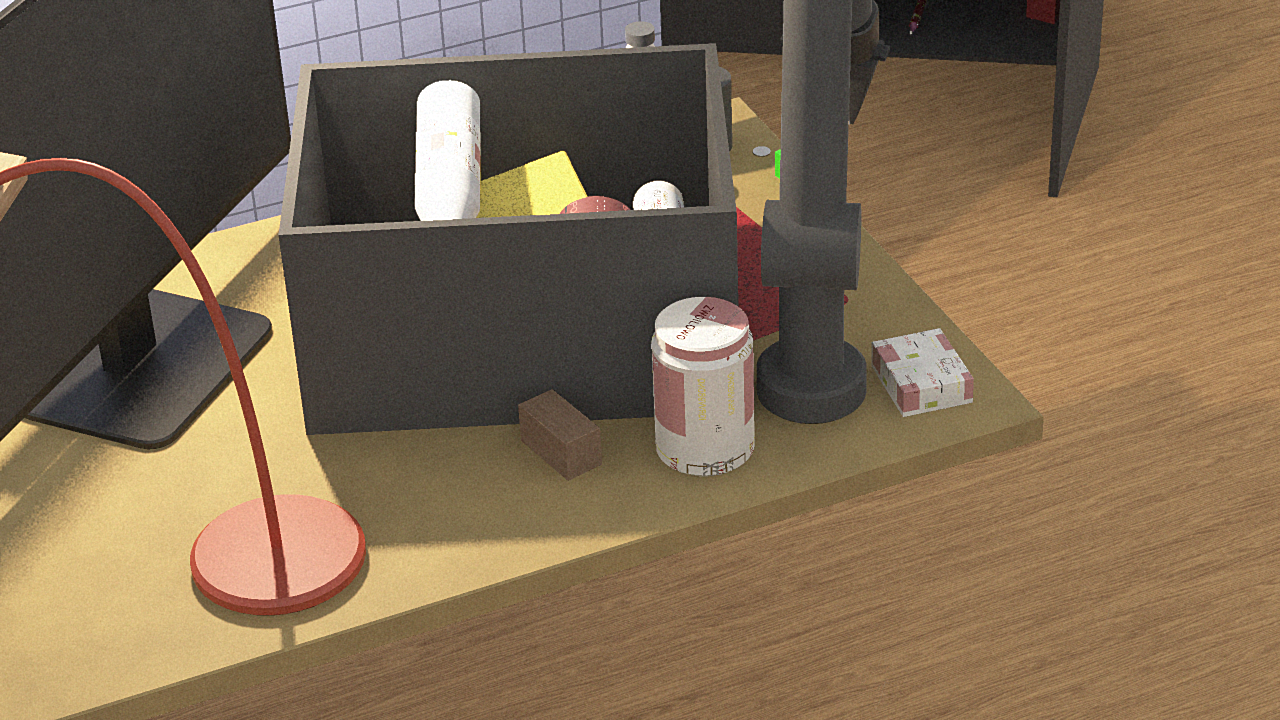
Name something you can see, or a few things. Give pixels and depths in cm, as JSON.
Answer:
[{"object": "box", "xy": [922, 372], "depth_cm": 245.0}, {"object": "bottle", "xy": [448, 152], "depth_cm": 247.0}]

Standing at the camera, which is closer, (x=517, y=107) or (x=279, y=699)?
(x=517, y=107)

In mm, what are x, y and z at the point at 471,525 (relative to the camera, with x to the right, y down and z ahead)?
(-148, 145, 2341)

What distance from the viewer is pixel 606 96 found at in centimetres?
259.0

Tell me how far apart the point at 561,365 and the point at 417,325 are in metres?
0.137

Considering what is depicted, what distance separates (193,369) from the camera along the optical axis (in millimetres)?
2529

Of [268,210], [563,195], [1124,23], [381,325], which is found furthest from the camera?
[1124,23]

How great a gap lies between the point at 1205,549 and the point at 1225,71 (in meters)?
1.185

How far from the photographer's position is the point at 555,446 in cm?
238.0

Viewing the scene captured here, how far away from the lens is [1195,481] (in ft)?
11.118

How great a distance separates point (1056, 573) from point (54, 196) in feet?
4.702

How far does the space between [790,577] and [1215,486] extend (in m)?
0.566

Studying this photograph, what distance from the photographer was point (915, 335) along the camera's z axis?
2.498 metres

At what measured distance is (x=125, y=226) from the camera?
2449 millimetres

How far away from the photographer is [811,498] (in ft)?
7.790

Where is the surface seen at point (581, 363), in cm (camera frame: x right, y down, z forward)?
(-5.3, 0.3, 241.9)

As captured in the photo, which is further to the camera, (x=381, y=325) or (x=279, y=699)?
(x=279, y=699)

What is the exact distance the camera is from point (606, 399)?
96.21 inches
